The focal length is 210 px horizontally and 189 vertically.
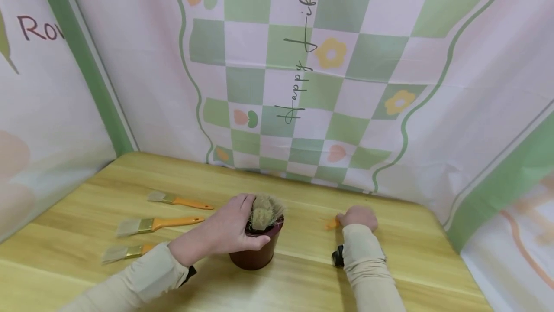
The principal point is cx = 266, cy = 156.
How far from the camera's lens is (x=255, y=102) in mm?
486

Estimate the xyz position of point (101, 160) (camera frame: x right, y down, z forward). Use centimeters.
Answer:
(-49.1, 1.3, 61.6)

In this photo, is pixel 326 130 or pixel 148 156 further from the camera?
pixel 148 156

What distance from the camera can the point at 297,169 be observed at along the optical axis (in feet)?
2.001

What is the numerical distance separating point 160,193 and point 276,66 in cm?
47.1

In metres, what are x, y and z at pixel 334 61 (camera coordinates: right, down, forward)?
(0.133, -0.207, 0.407)

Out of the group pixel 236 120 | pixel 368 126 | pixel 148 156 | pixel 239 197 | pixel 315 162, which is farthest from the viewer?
pixel 148 156

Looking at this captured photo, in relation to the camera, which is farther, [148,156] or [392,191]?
[148,156]

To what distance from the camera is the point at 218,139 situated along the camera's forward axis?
61.3 centimetres

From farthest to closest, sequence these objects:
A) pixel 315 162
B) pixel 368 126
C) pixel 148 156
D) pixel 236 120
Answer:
pixel 148 156, pixel 315 162, pixel 236 120, pixel 368 126

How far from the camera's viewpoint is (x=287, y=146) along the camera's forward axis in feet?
1.822

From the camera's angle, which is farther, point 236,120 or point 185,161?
point 185,161

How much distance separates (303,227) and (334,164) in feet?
0.680

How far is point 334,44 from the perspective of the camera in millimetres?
386

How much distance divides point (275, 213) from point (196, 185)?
13.22 inches

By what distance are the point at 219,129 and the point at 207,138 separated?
0.239ft

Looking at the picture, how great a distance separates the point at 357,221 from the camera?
461mm

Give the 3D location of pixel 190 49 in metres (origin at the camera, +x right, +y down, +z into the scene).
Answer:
(-0.161, -0.249, 0.435)

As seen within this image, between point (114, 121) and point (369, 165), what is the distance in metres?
0.746

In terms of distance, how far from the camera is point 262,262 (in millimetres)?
435

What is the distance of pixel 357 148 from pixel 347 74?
0.208m

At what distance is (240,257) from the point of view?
42.5 cm

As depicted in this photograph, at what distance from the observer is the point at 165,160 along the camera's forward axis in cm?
70.0
